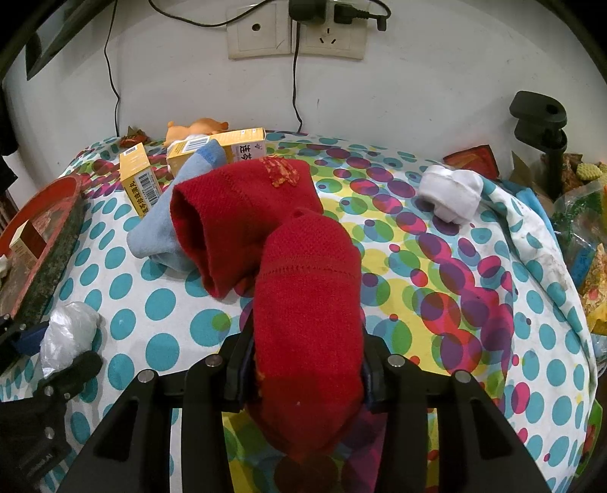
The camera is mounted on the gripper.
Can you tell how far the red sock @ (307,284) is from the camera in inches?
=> It's roughly 3.4 inches from the lens.
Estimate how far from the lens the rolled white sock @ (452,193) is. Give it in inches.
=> About 6.2 inches from the camera.
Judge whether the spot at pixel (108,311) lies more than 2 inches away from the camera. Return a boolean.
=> True
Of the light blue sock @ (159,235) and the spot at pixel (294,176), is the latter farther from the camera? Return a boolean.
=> True
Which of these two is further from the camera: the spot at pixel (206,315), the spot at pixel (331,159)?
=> Probably the spot at pixel (331,159).
